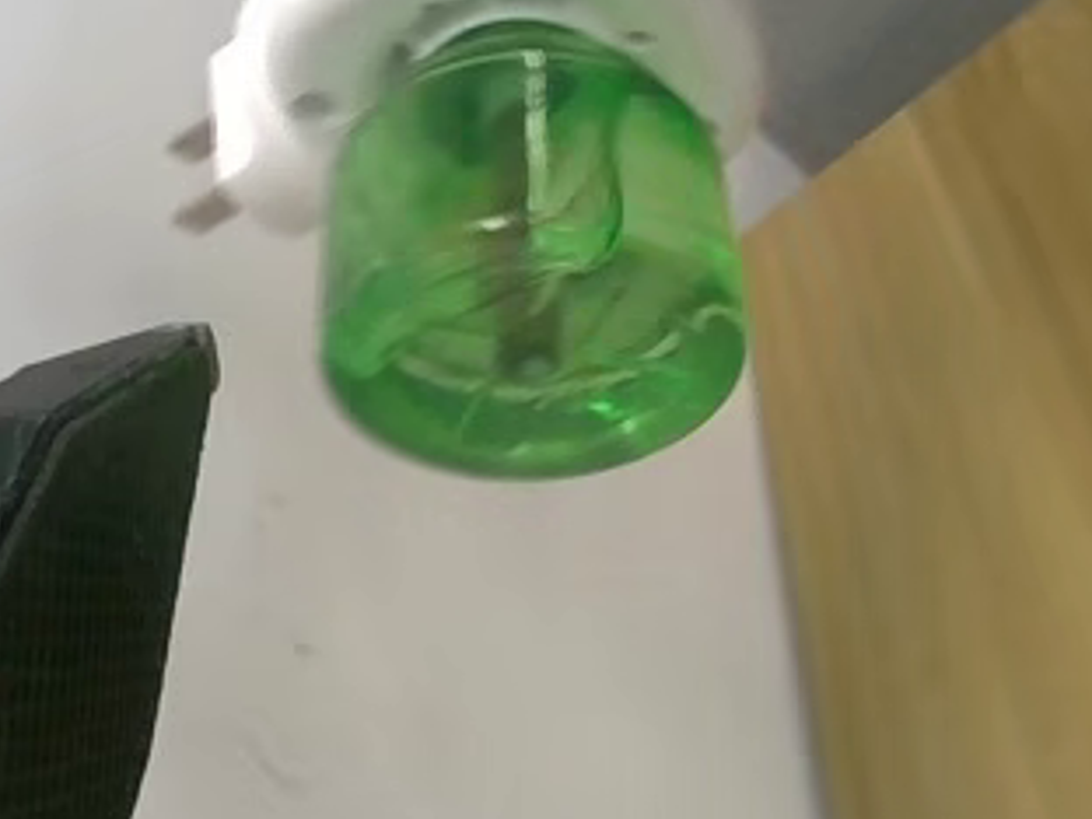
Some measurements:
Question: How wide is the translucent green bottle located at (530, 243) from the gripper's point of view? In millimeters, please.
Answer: Maybe 41mm.

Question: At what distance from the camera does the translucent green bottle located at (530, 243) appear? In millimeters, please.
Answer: Roughly 131mm.

